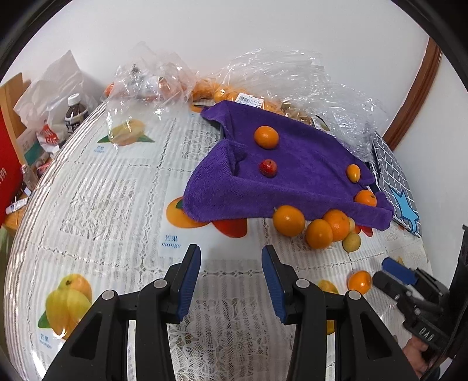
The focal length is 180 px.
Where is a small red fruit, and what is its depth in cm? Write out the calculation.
Pixel: (268, 168)
Endpoints: (259, 164), (276, 171)
Span in pixels = √((276 - 259)² + (171 - 164)²) = 18 px
Physical span ≈ 2.4 cm
Depth = focal length × physical span / span in pixels = 180 × 2.4 / 18 = 24.0 cm
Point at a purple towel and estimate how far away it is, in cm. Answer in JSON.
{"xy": [226, 187], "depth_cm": 16.7}
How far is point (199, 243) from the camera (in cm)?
15.9
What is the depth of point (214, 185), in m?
0.167
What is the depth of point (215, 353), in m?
0.102
